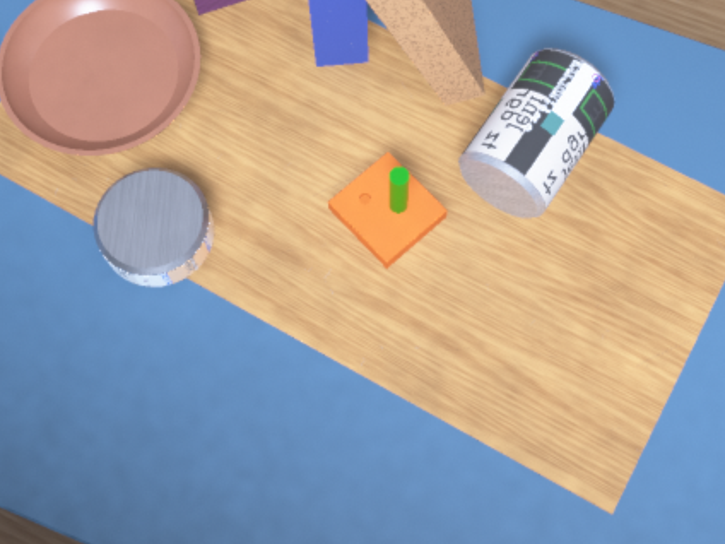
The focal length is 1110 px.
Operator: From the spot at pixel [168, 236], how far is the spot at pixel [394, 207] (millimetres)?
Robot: 166 millimeters.
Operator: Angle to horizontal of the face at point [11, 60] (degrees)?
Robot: 50°.
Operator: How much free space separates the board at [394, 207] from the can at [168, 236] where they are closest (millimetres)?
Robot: 88 millimeters.
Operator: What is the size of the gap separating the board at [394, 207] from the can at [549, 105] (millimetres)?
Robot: 25 millimeters.
